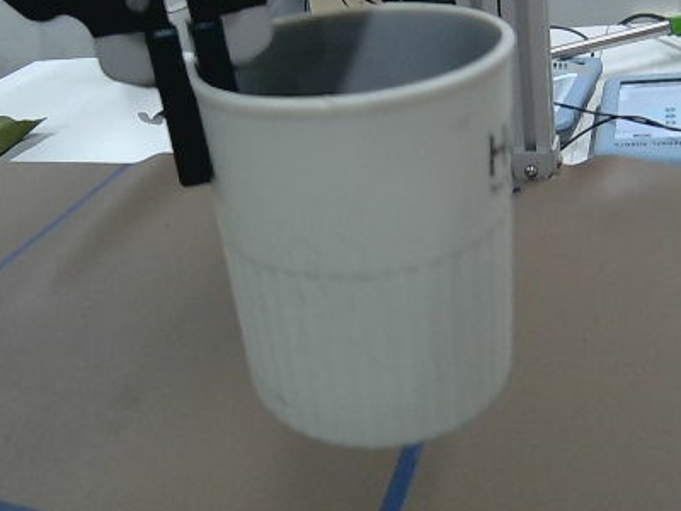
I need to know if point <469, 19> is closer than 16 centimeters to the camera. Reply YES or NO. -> NO
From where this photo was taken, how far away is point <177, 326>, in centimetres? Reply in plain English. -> Seen from the camera, point <177, 326> lies at a depth of 53.9 centimeters.
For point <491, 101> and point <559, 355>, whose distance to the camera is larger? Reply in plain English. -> Seen from the camera, of point <491, 101> and point <559, 355> the further one is point <559, 355>.
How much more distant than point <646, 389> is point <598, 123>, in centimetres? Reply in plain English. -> Point <598, 123> is more remote from the camera than point <646, 389> by 44.3 centimeters.
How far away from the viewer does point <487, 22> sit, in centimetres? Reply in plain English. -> Point <487, 22> is at a depth of 23.2 centimeters.
